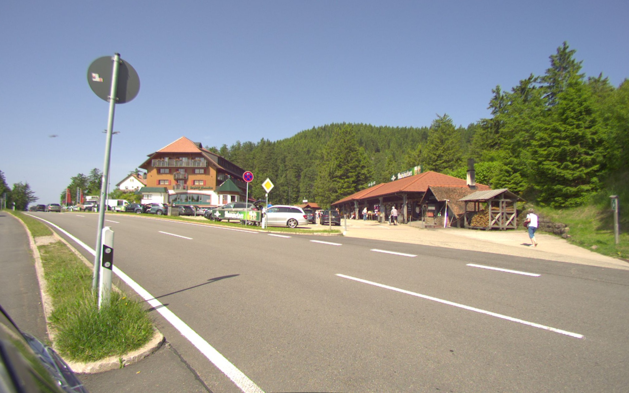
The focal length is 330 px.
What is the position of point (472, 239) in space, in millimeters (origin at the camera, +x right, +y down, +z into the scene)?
(9113, 2394, 18257)

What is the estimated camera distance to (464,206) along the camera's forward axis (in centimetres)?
2776

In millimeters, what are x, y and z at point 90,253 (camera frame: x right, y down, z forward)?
(-6380, 1644, 9520)

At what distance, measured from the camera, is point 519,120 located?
26618 mm

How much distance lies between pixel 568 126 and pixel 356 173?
5404 centimetres

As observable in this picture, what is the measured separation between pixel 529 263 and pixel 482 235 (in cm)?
1248

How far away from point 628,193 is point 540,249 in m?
7.99

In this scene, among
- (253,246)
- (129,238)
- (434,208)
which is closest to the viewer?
(253,246)

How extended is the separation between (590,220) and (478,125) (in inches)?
2047

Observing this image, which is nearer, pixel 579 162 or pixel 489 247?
pixel 489 247

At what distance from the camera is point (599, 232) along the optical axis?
1608 cm

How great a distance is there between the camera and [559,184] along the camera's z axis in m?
21.1

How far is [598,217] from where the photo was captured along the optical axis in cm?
1780

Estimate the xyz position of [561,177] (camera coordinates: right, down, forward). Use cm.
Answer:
(1578, -109, 2047)

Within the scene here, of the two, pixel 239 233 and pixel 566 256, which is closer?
pixel 566 256

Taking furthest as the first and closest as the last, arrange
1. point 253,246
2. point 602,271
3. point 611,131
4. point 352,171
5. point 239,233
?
point 352,171 → point 611,131 → point 239,233 → point 253,246 → point 602,271

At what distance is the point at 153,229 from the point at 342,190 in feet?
187

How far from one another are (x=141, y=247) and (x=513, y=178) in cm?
2661

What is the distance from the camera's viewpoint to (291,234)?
15.3 meters

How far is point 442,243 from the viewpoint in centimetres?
1474

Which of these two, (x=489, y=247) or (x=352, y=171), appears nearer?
(x=489, y=247)

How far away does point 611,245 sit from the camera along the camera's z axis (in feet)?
42.3

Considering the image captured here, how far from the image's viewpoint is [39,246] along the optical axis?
11.0m
